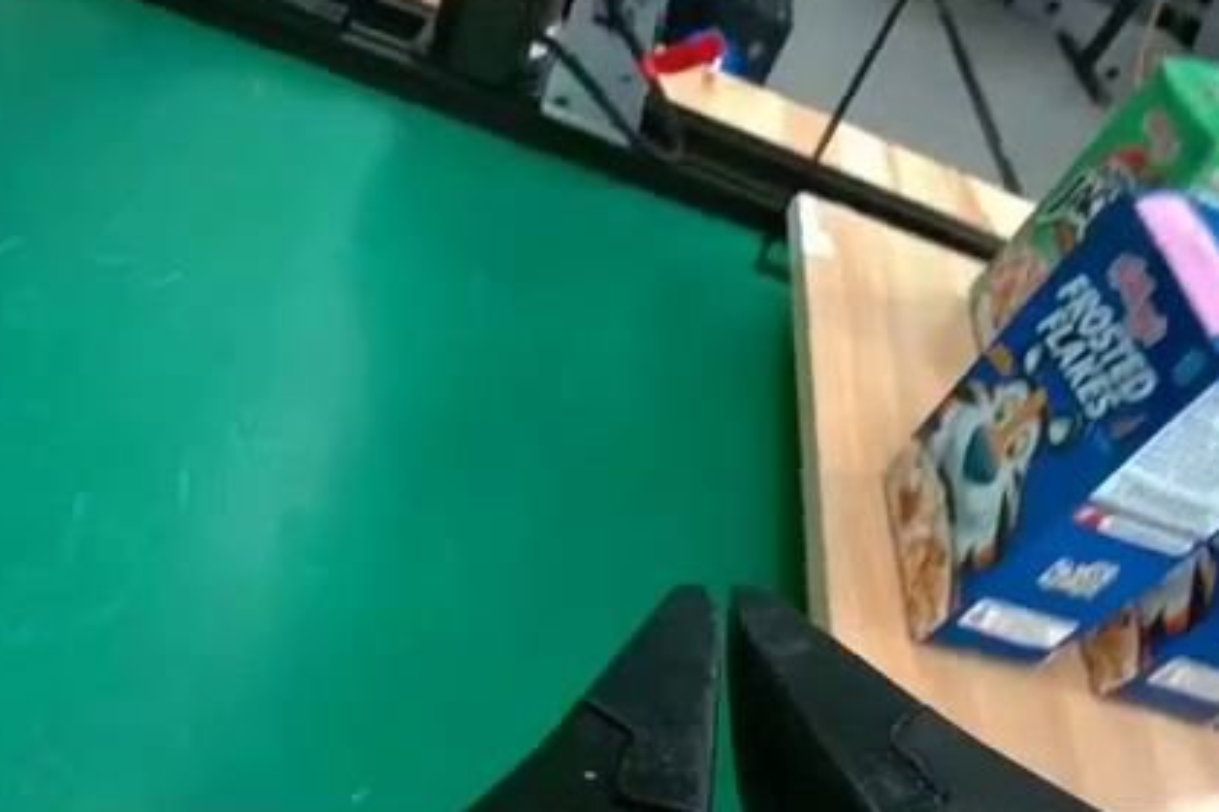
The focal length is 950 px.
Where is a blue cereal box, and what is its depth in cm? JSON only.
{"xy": [1136, 411], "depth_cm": 21.9}
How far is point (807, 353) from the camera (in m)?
0.365
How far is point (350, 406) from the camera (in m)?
0.321
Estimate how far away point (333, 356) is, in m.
0.333
